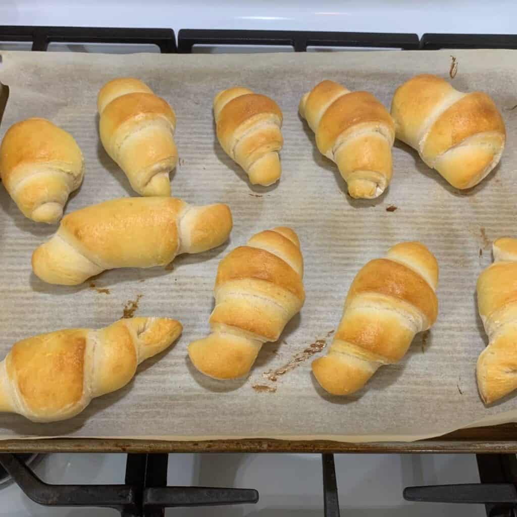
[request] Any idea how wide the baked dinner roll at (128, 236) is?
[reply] About 5.1 cm
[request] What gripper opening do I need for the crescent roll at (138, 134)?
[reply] About 6.0 cm
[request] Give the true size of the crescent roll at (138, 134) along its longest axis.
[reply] About 9.9 cm
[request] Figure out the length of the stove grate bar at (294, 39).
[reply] About 21.8 cm
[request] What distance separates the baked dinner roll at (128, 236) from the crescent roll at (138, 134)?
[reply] About 9.3 cm
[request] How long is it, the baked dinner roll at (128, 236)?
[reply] About 15.2 cm
